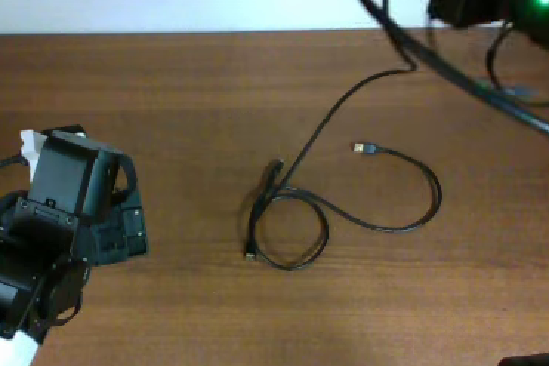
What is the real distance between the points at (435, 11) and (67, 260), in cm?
29.8
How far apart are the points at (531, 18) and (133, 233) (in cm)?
37.9
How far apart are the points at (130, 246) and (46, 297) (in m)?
0.206
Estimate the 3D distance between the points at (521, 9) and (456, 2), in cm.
3.9
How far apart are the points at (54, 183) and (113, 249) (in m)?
0.150
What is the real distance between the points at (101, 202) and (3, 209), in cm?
15.7
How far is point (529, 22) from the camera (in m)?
0.421
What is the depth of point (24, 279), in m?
0.442
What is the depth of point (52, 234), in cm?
49.7
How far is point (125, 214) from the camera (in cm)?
64.4
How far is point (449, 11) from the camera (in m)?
0.430
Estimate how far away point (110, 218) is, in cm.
62.3
